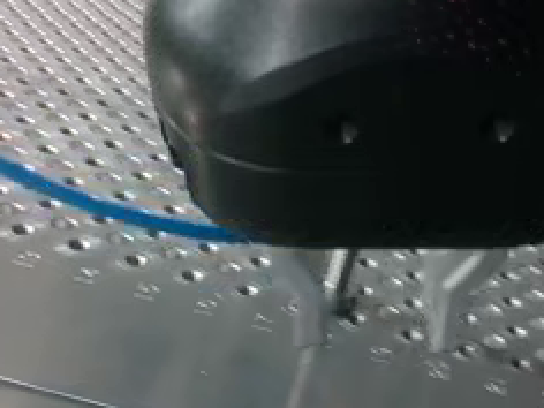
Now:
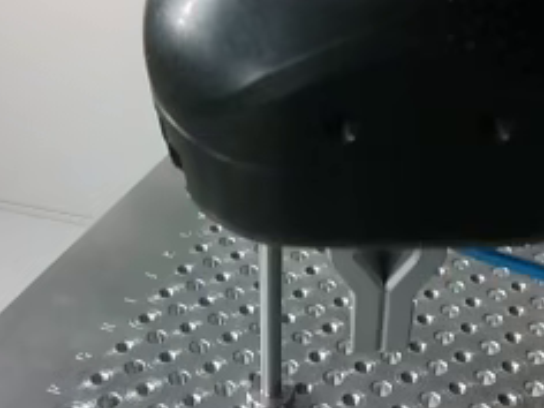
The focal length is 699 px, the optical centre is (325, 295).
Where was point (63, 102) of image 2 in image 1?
out of view
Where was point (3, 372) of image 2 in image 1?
out of view
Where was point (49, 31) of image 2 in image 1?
out of view
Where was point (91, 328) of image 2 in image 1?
out of view
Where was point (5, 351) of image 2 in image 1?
out of view
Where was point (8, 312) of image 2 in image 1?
out of view
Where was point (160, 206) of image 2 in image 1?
out of view
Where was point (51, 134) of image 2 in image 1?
out of view
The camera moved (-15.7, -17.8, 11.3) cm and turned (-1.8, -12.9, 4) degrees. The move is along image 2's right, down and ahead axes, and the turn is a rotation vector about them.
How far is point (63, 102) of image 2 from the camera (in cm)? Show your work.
In image 1: out of view, so can't triangulate
Depth ≈ 140.5 cm
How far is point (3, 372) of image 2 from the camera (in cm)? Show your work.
In image 1: out of view, so can't triangulate
Depth ≈ 28.5 cm
